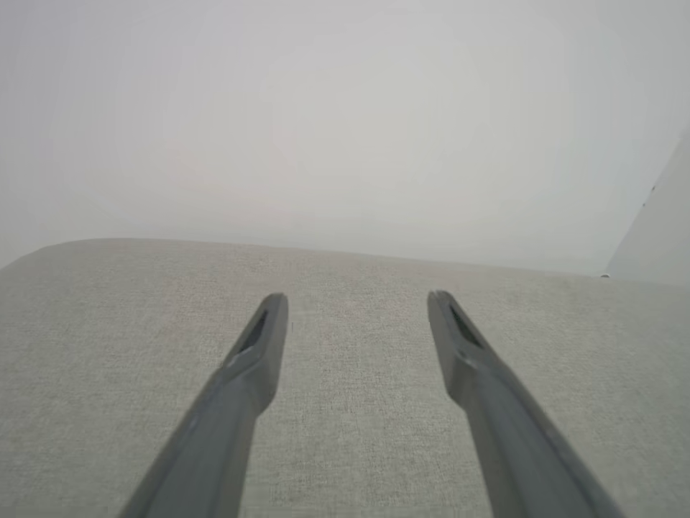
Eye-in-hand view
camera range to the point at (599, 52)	0.525 m
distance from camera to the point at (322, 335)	0.291 m
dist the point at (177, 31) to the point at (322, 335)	0.437 m
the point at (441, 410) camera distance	0.241 m
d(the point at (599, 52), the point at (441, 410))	0.621 m
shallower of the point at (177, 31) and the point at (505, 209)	The point at (177, 31)
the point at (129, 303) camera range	0.315 m
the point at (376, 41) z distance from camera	0.480 m
